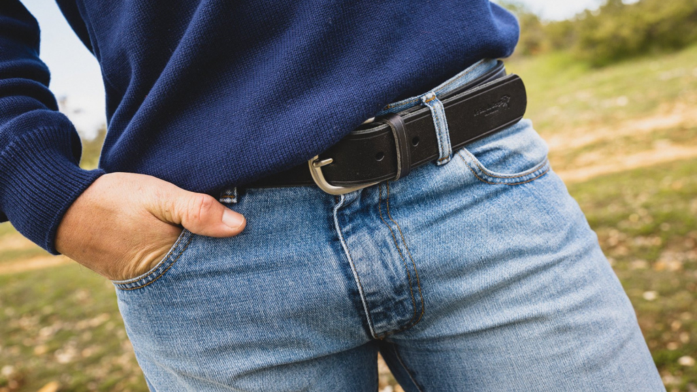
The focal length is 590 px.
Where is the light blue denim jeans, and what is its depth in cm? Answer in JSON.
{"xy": [399, 287], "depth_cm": 44.0}
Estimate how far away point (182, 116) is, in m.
0.464
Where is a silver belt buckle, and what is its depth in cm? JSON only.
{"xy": [323, 181], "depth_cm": 44.0}
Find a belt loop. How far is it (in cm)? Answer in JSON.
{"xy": [439, 126], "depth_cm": 45.1}
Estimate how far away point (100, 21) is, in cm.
48.9
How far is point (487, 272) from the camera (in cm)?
45.2
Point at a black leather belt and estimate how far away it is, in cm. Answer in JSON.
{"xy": [410, 137], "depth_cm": 44.2}
